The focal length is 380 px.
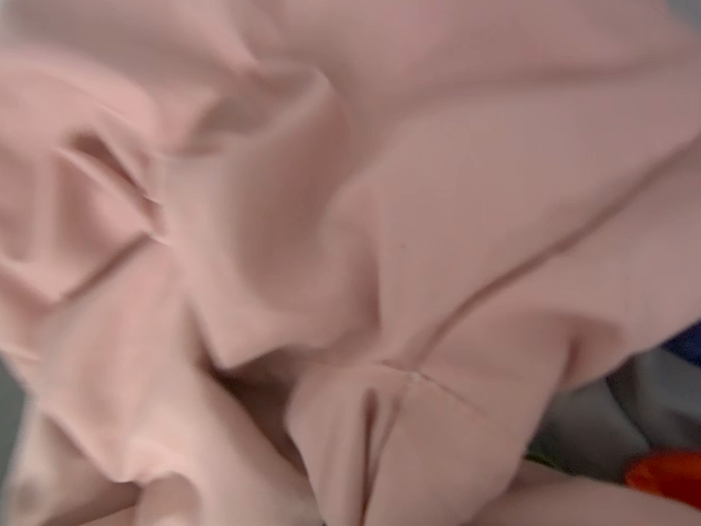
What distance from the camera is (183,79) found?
0.414 feet

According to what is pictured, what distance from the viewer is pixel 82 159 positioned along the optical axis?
0.139 m

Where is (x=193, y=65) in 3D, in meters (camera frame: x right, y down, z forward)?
(-0.051, -0.060, 0.129)

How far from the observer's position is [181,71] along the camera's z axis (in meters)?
0.128

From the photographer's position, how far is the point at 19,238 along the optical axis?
0.495 feet

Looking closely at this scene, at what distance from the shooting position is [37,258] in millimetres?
151

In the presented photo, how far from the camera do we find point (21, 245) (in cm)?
15.1

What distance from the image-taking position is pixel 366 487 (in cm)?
8.3

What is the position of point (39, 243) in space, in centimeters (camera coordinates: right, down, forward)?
(-11.9, -0.6, 15.0)

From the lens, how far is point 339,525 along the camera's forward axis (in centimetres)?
7.4

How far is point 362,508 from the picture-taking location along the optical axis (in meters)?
0.077
